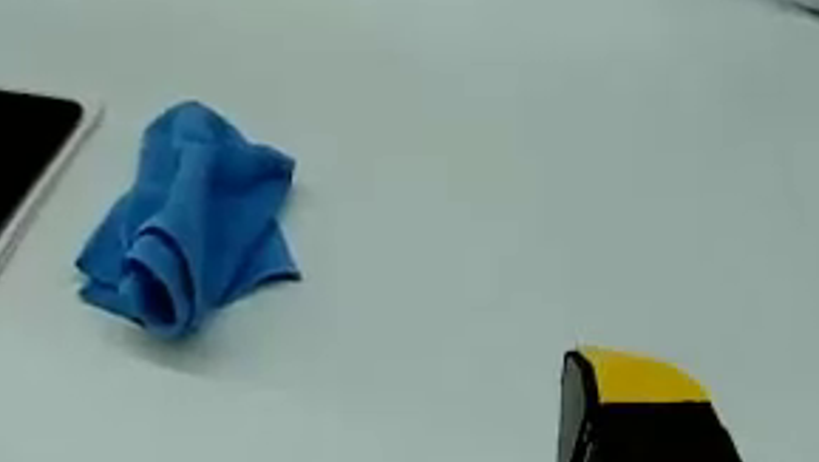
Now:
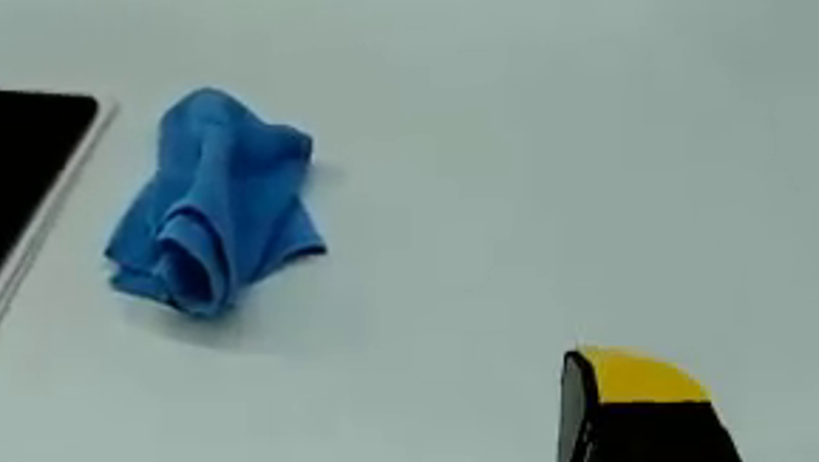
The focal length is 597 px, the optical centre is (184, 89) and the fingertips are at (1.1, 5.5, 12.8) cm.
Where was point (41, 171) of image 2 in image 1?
[23, 173]
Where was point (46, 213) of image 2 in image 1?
[22, 218]
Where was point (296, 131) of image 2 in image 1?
[278, 153]
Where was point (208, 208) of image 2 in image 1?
[177, 229]
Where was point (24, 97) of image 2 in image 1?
[11, 96]
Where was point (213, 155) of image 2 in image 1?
[191, 173]
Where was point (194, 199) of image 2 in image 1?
[163, 220]
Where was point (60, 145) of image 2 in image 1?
[44, 149]
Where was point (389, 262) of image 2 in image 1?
[366, 285]
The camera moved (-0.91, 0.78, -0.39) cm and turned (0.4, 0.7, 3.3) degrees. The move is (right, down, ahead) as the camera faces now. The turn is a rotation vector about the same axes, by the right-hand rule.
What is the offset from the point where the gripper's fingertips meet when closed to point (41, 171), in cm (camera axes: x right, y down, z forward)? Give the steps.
In image 1: (23, 173)
Lens distortion: small
Without the rotation = (23, 173) rotated by (-0.4, -0.7, -3.3) degrees = (20, 187)
Parallax in x = 20 - 41 = -21 px
Pixels from centre = 20 - 184 = -164 px
Depth = (focal length · move right - pixels from centre · move ahead) / parallax = (597 · (-0.91) - (-164) · (-0.39)) / (-21) = (-543.27 - 63.96) / (-21) = -607.23 / (-21) = 28.9 cm
Right of the camera ≈ -7.1 cm
Down from the camera ≈ 4.1 cm
Offset = (right, down, depth) - fingertips = (-7.1, 4.1, 28.9) - (1.1, 5.5, 12.8) = (-8.2, -1.4, 16.1) cm
Would the fingertips close on that exact spot? no
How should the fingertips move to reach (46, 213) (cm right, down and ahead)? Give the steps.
In image 1: (22, 218)
Lens distortion: small
Without the rotation = (22, 218) rotated by (-0.4, -0.7, -3.3) degrees = (22, 232)
Parallax in x = 22 - 46 = -24 px
Pixels from centre = 22 - 184 = -162 px
Depth = (focal length · move right - pixels from centre · move ahead) / parallax = (597 · (-0.91) - (-162) · (-0.39)) / (-24) = (-543.27 - 63.18) / (-24) = -606.45 / (-24) = 25.3 cm
Right of the camera ≈ -6.0 cm
Down from the camera ≈ 5.4 cm
Offset = (right, down, depth) - fingertips = (-6.0, 5.4, 25.3) - (1.1, 5.5, 12.8) = (-7.1, -0.1, 12.5) cm
Would the fingertips close on that exact spot? no
